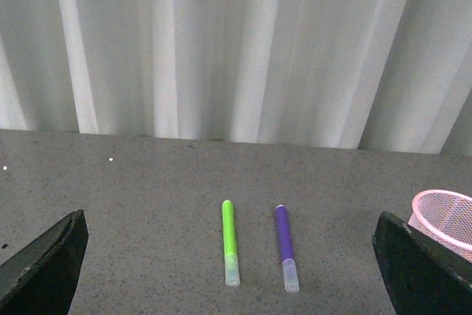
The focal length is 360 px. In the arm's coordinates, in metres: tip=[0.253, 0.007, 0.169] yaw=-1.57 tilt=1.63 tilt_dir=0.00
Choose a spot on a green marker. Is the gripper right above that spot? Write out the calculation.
Green marker: at (229, 237)
Spot straight below the gripper: below the picture
Error right in the picture ≈ 0.043 m
Error up in the picture ≈ 0.274 m
Picture right, in the arm's axes = (cos(yaw), sin(yaw)) = (cos(-1.57), sin(-1.57)) = (0.001, -1.000)
Picture up, in the arm's axes = (-sin(yaw), cos(yaw)) = (1.000, 0.001)
Move = error right * picture right + error up * picture up = 0.043 * (0.001, -1.000) + 0.274 * (1.000, 0.001) = (0.274, -0.043) m
Goal = tip + move = (0.253, 0.007) + (0.274, -0.043) = (0.527, -0.036) m
Length of the move = sqrt(0.274^2 + (-0.043)^2) = 0.277 m
Lined up (within 0.02 m)? 0.277 >= 0.02, so no
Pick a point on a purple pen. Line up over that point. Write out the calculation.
Purple pen: at (287, 252)
Spot straight below the gripper: below the picture
Error right in the picture ≈ 0.112 m
Error up in the picture ≈ 0.251 m
Picture right, in the arm's axes = (cos(yaw), sin(yaw)) = (cos(-1.57), sin(-1.57)) = (0.001, -1.000)
Picture up, in the arm's axes = (-sin(yaw), cos(yaw)) = (1.000, 0.001)
Move = error right * picture right + error up * picture up = 0.112 * (0.001, -1.000) + 0.251 * (1.000, 0.001) = (0.251, -0.112) m
Goal = tip + move = (0.253, 0.007) + (0.251, -0.112) = (0.504, -0.105) m
Length of the move = sqrt(0.251^2 + (-0.112)^2) = 0.275 m
Lined up to begin with (within 0.02 m)? 0.275 >= 0.02, so no
